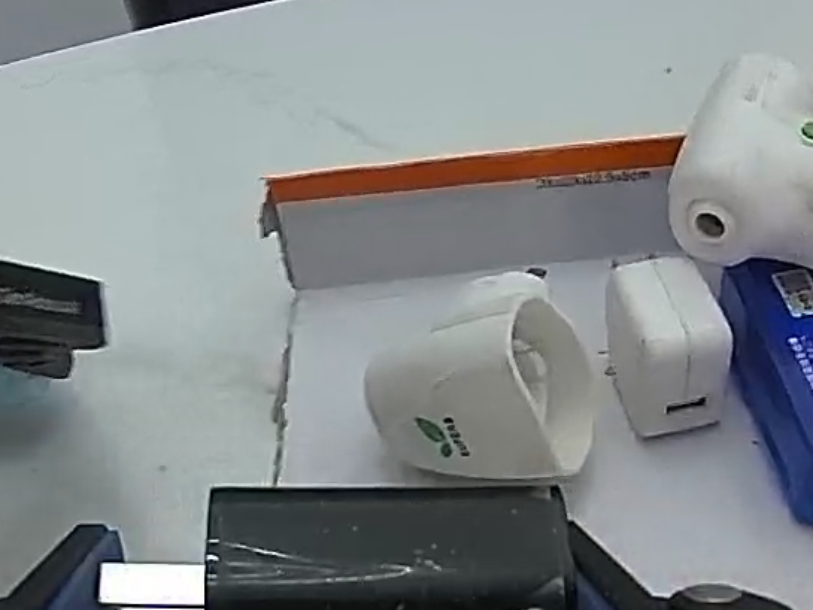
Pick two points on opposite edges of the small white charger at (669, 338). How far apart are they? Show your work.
Actual size ≈ 5.1 cm
Opposite edges: (662, 261), (678, 433)
Size in pixels = sqrt((678 - 662)^2 + (433 - 261)^2) = 173 px
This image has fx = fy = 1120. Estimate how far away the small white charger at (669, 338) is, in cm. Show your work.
Depth = focal length * actual size / size in pixels = 1120 * 5.1 / 173 = 33.0 cm
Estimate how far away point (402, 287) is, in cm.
39.7
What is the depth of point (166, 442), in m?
0.366
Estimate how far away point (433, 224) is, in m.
0.383
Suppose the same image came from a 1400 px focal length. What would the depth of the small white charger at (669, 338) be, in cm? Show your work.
Depth = focal length * actual size / size in pixels = 1400 * 5.1 / 173 = 41.3 cm
